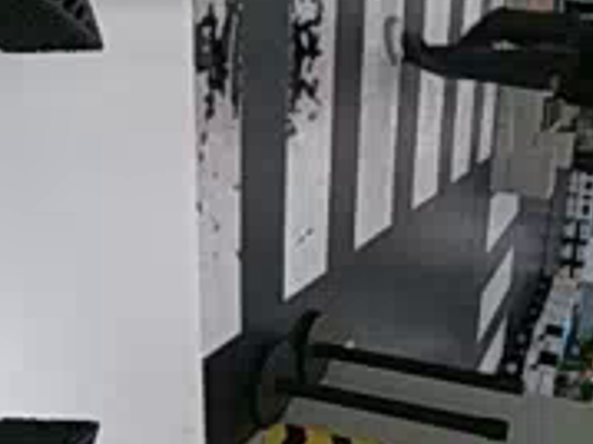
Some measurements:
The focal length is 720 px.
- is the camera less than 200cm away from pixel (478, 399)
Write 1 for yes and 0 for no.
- 0
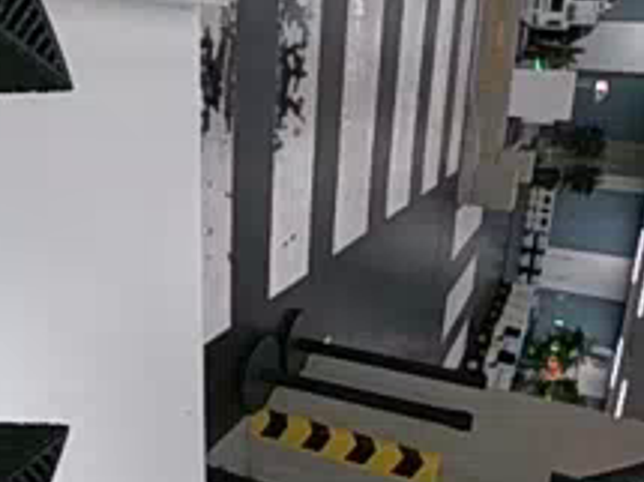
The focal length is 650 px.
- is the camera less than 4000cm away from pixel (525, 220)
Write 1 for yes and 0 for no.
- 1
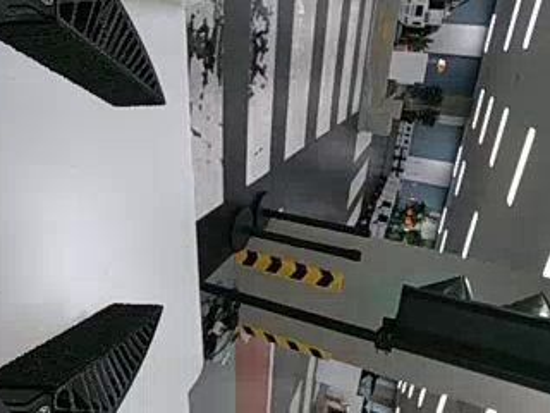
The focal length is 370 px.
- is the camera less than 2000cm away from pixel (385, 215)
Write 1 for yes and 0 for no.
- 1
